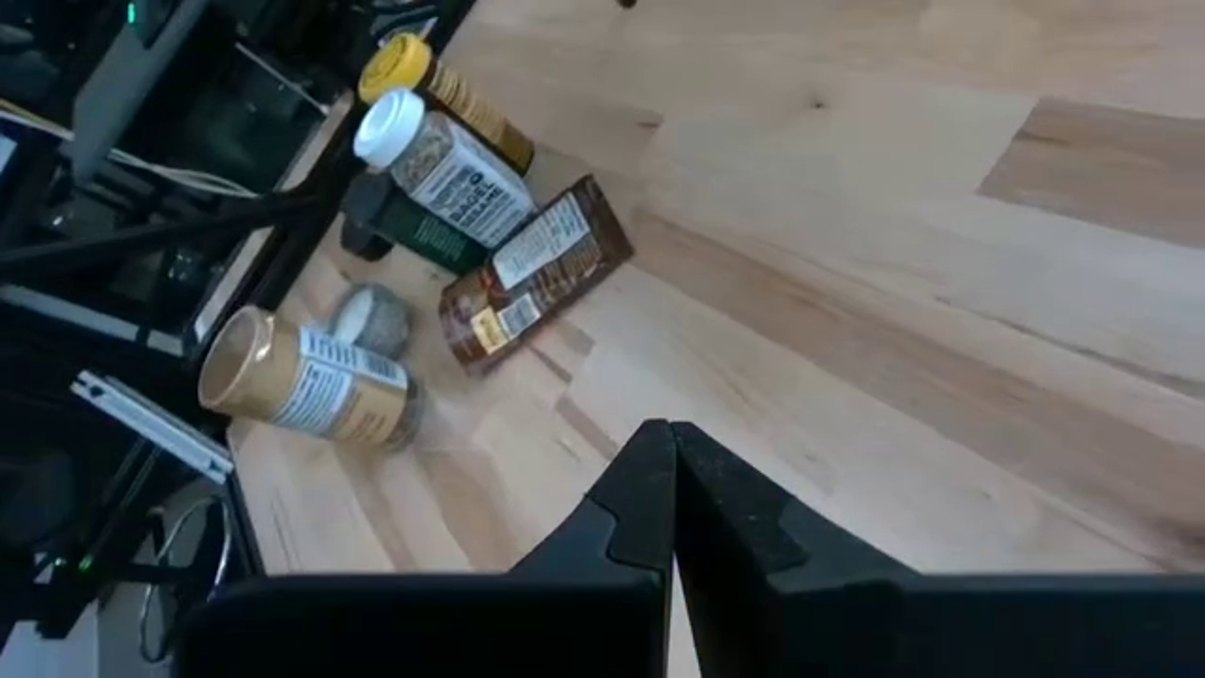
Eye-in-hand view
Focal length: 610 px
Width of the tan-lidded jar at (287, 377) please. 5.4 cm.
Find the distance between the bottle at (403, 64) and the camera. 34.3 cm.
Where along the depth axis is the tan-lidded jar at (287, 377), counting from the camera? 31.9 cm.
